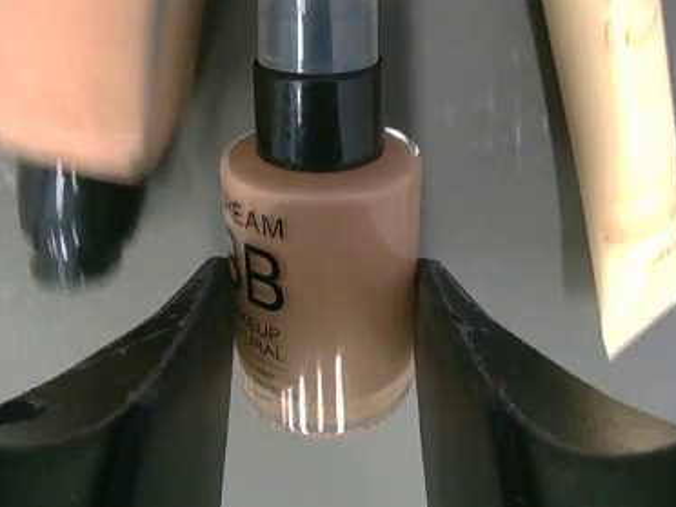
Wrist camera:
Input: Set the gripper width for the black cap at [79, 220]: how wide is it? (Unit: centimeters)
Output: About 2.0 cm.
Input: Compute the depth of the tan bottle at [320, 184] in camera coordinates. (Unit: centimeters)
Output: 11.8 cm.
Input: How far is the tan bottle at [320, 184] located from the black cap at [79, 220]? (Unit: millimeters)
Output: Around 48 mm, point to point.
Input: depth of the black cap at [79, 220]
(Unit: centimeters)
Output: The depth is 13.2 cm.
